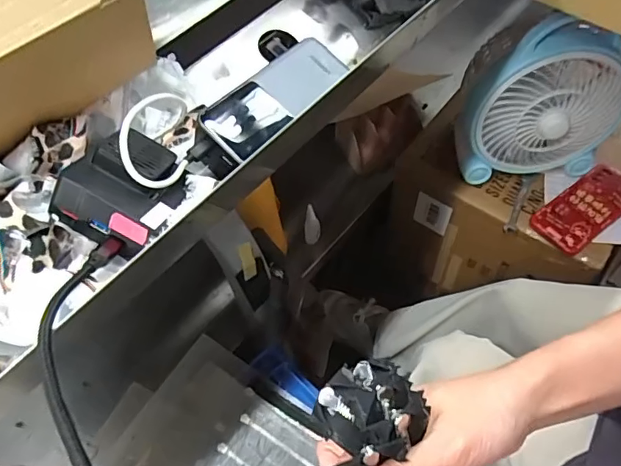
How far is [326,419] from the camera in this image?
0.835 ft

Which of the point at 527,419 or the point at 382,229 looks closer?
the point at 527,419

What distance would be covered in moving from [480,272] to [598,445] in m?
0.46

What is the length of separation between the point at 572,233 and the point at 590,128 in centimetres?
14.3

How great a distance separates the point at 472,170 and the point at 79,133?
0.54m

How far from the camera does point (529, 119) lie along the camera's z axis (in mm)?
619

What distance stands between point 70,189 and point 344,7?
1.022 feet

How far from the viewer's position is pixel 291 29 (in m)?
0.45

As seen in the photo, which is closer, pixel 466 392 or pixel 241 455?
pixel 466 392

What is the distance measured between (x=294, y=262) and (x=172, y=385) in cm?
34.4

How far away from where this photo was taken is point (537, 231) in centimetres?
67.9

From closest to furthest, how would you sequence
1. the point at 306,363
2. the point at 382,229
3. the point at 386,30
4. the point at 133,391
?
the point at 386,30 → the point at 133,391 → the point at 306,363 → the point at 382,229

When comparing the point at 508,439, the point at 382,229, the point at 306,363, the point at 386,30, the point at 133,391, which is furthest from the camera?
the point at 382,229

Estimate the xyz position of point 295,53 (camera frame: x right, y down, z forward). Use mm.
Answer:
(-11, -140, 383)

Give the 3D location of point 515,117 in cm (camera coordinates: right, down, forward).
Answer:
(26.4, -14.8, 62.1)

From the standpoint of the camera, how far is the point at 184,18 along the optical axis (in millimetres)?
436

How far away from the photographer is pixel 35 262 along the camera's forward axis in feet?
0.94

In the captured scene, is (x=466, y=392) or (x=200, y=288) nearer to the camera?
(x=466, y=392)

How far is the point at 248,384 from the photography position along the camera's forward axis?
551 mm

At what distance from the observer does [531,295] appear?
59.5 cm

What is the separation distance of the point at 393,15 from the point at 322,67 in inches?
4.86

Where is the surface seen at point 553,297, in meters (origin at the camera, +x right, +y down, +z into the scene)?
(0.295, 0.078, 0.584)

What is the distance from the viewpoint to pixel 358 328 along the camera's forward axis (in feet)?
3.04
